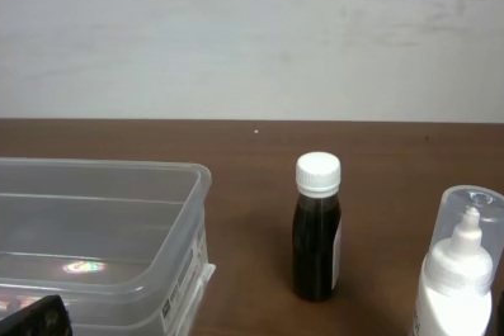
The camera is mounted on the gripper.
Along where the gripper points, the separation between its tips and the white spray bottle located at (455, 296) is 7 centimetres.
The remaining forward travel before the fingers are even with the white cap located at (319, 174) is 17 centimetres.
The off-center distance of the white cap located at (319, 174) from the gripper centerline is 3 centimetres to the right.
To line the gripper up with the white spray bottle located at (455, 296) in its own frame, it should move 8 centimetres to the right and 6 centimetres down.
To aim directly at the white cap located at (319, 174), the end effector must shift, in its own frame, down.
